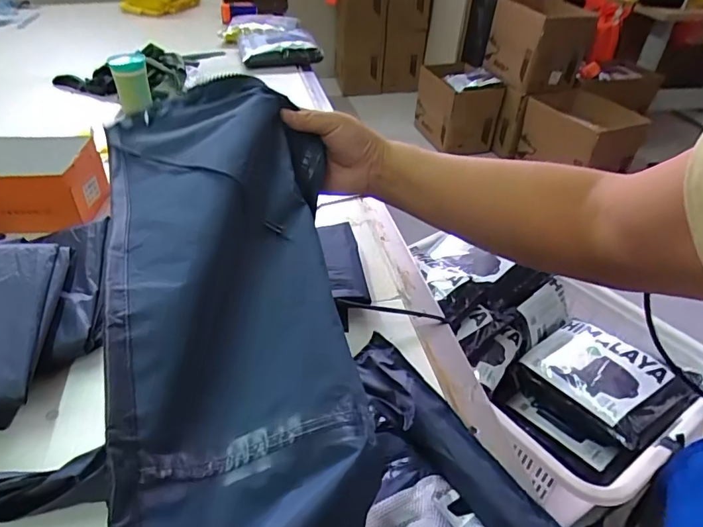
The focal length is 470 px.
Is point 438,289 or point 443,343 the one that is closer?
point 443,343

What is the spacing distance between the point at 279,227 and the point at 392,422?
0.991ft

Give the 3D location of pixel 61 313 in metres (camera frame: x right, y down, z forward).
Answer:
(-0.381, 0.066, 0.594)

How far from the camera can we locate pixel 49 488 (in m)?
0.432

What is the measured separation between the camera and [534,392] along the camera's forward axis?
1.455 meters

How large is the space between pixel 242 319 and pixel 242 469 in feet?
0.269

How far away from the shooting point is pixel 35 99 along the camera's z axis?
1.311m

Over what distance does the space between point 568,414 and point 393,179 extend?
119.9cm

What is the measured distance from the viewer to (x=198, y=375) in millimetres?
240

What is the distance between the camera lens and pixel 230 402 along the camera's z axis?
0.800 feet

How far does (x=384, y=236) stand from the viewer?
851 mm

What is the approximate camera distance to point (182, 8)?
1771mm

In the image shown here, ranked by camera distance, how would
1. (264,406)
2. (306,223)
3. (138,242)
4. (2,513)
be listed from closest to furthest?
(264,406) < (138,242) < (306,223) < (2,513)

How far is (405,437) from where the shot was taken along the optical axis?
0.521 m

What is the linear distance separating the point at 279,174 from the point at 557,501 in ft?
3.529

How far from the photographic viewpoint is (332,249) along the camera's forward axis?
0.720 metres

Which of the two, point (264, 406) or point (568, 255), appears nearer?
point (264, 406)

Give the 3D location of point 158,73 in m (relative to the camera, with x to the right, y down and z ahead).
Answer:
(-0.527, -0.519, 1.251)

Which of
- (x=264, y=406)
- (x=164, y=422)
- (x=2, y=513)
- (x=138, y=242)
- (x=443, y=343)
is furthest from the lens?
(x=443, y=343)

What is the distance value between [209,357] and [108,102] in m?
1.245

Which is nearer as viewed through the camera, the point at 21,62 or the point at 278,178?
the point at 278,178

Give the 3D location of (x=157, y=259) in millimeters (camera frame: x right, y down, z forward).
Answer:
(-112, -2, 265)

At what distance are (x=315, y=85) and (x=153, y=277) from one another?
3.854ft
